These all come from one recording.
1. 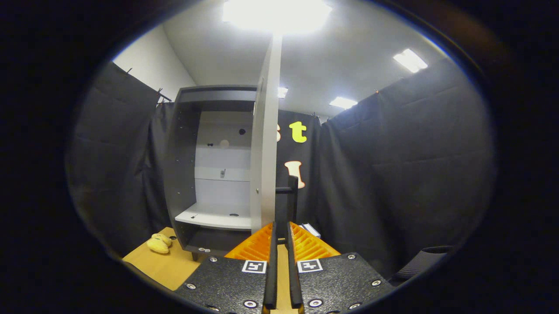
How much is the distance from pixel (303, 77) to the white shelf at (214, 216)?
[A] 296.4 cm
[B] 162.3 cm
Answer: A
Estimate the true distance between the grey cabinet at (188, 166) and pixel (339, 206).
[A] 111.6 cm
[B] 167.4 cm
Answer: A
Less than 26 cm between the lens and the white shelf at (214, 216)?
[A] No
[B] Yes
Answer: A
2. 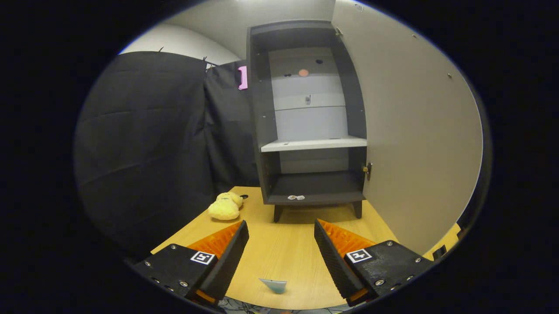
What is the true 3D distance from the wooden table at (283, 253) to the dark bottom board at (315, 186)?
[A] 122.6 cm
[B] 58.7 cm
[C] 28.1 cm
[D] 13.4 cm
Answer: C
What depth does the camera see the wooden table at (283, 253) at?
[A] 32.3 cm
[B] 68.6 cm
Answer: A
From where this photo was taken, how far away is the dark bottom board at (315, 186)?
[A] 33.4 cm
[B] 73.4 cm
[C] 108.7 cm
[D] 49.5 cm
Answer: D
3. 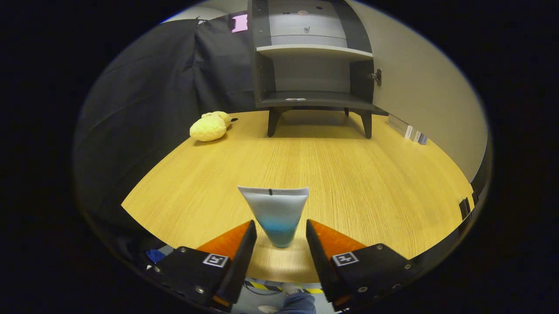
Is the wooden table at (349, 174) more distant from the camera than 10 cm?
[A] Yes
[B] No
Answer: A
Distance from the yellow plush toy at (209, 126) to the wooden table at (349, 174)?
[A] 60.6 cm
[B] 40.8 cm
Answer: B
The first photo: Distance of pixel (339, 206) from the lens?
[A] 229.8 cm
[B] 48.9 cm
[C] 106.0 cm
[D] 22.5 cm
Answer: C
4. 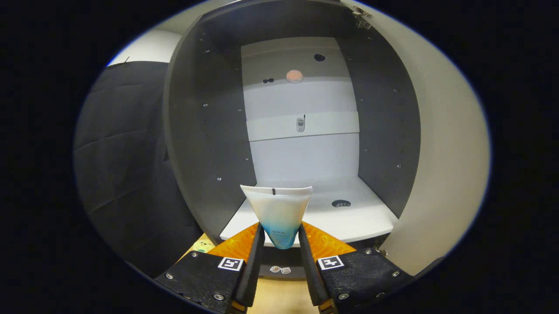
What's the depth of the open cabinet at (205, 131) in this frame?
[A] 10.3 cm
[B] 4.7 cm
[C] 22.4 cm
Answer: C
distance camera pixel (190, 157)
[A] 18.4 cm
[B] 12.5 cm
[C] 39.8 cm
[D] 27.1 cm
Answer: A
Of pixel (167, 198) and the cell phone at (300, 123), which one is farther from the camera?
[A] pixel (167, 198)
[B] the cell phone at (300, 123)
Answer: A
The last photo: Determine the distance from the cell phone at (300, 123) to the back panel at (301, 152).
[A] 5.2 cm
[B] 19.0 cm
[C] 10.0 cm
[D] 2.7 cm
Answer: C
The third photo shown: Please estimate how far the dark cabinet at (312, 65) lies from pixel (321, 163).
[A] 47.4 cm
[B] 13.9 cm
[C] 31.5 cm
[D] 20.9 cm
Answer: A
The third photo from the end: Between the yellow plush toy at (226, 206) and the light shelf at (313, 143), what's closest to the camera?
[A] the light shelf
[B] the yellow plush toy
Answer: A
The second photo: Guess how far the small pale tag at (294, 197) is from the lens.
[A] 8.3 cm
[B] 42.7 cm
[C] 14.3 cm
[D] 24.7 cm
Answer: B
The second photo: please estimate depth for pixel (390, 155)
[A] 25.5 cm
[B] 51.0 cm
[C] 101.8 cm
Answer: A
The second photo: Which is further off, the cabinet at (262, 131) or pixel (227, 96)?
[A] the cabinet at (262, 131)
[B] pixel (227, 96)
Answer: B
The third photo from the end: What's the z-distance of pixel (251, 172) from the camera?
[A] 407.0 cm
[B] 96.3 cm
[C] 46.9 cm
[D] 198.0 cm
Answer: B
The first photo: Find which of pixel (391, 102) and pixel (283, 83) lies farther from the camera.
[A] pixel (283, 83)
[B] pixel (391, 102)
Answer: A
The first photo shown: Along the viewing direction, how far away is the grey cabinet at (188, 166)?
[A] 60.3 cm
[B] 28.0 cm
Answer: A
